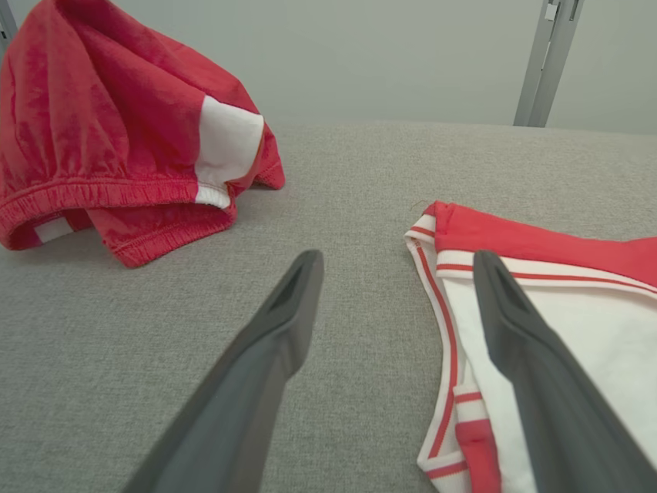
Operator: Work out how far point (x=102, y=304) is from the camera's viewpoint. I need it in centimeters. Digits only.
Robot: 24.5
Operator: I need to know if point (x=216, y=317) is closer than 12 centimeters to the camera.
Robot: no
Operator: Point (x=84, y=85): less than 15 centimeters from camera?
Robot: no
Operator: Which one is deeper in the image, point (x=151, y=386) or point (x=604, y=15)?
Robot: point (x=604, y=15)
Operator: Can you tell how far point (x=450, y=293) is from the camera? I need it in centimeters. Digits only.
Robot: 20.3
Operator: What is the distance between the camera and point (x=337, y=357)? I need it in centimeters. Digits only.
Robot: 20.5
